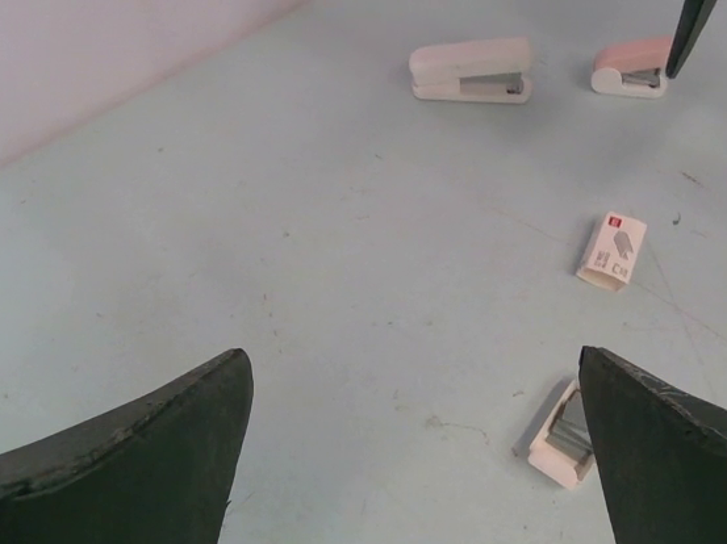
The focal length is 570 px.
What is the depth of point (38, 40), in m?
0.453
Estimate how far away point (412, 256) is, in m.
0.417
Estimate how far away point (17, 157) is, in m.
0.496
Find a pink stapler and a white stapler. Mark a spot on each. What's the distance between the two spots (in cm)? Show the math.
Pink stapler: pixel (634, 68), depth ≈ 47.7 cm
White stapler: pixel (469, 71), depth ≈ 47.7 cm
Offset in the image plane ≈ 14.0 cm
Depth offset = 47.7 - 47.7 = 0.0 cm
Straight-line distance = sqrt(offset in the image plane^2 + depth offset^2) = sqrt(14.0^2 + 0.0^2) = 14.0 cm
